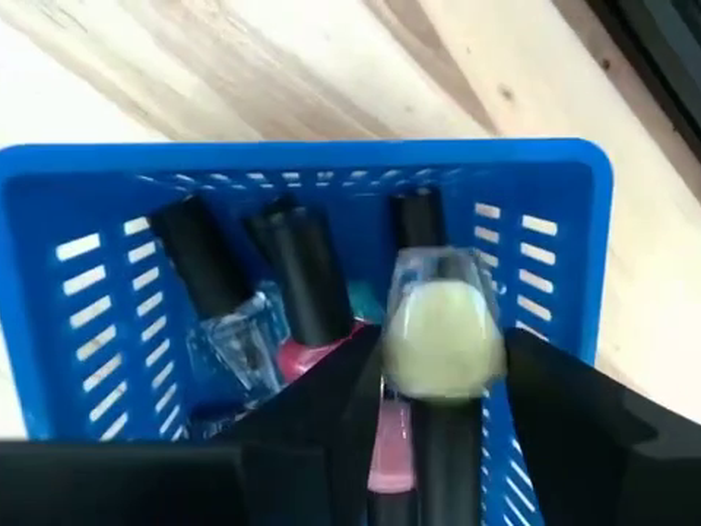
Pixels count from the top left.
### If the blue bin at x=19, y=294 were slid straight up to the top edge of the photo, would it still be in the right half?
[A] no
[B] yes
[A] no

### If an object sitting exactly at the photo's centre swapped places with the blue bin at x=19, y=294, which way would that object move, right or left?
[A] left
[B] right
[A] left

